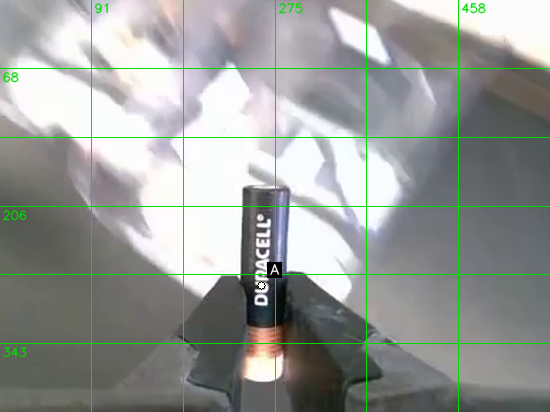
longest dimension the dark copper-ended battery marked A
4.3 centimeters

